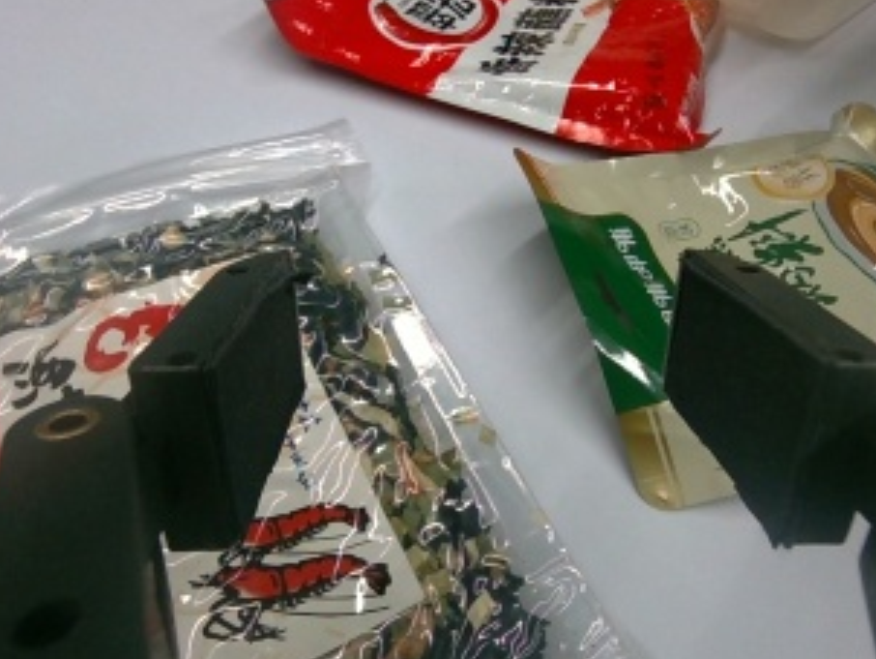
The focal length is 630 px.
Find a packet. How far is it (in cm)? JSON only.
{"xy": [564, 56], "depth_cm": 28.7}
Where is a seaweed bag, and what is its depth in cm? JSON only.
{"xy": [825, 204], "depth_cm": 23.2}
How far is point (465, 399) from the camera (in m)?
0.182
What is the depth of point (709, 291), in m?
0.097
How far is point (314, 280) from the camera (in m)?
0.203
